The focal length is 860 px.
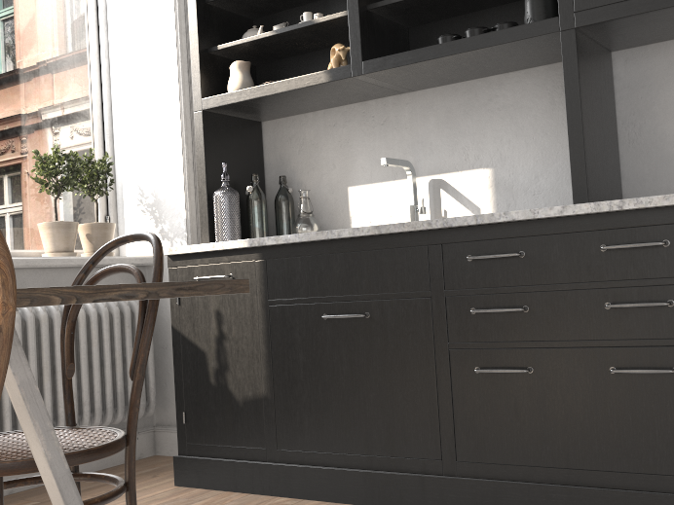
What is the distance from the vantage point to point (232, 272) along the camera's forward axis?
3.29 metres

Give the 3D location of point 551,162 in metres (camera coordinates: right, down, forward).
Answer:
(0.80, -0.34, 3.22)

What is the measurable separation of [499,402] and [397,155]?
1274 mm

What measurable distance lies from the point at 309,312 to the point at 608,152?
1179mm

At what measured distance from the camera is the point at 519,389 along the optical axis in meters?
2.65

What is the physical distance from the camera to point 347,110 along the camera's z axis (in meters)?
3.72

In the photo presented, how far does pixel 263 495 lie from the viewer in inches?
125

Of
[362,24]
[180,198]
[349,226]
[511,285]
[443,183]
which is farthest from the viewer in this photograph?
[180,198]

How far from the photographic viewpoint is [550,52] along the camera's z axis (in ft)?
9.96

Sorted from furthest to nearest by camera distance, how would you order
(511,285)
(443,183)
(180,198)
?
(180,198), (443,183), (511,285)

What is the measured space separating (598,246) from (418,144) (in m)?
1.18

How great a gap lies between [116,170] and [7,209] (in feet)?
2.09

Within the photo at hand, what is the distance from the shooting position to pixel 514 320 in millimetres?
2659

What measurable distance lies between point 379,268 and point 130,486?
125 cm

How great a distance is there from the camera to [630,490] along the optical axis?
2.47m

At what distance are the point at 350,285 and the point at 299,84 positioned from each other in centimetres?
88

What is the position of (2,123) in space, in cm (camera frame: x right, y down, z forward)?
(-150, -58, 386)

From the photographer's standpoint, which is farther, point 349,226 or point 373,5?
point 349,226

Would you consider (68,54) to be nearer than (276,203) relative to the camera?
No

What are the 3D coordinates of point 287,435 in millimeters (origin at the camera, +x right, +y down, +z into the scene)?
(-179, 665, 3142)

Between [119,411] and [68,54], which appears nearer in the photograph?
[119,411]

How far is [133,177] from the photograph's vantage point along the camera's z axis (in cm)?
425

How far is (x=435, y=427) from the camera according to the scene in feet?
9.23
